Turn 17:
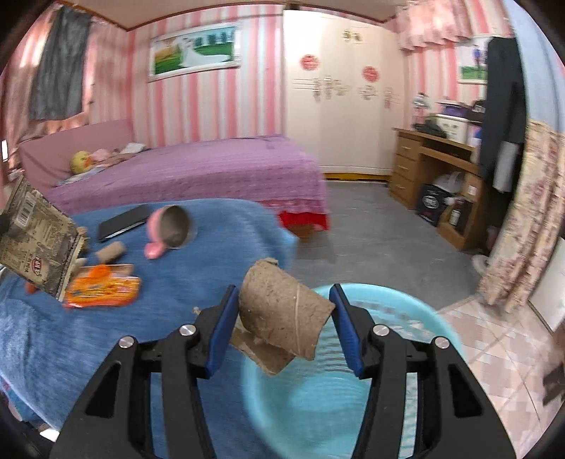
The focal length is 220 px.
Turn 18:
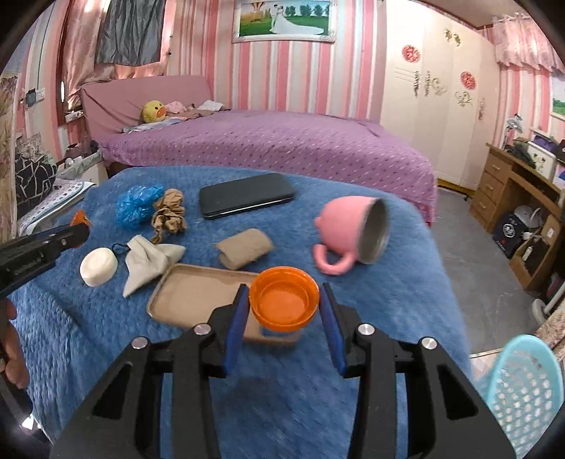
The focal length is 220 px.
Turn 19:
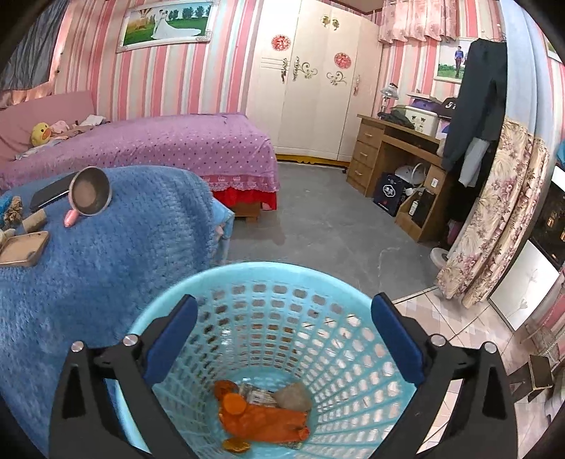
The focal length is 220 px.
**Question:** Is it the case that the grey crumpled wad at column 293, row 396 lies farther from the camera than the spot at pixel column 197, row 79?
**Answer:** No

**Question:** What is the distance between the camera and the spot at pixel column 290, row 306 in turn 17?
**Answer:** Approximately 3.9 inches

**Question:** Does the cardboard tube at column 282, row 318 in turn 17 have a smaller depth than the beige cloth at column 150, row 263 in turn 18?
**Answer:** Yes

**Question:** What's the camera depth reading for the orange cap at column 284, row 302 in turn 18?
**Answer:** Approximately 4.9 inches

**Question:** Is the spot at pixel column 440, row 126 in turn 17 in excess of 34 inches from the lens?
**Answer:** Yes

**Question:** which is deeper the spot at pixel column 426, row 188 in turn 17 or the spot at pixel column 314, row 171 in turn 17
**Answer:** The spot at pixel column 426, row 188 in turn 17

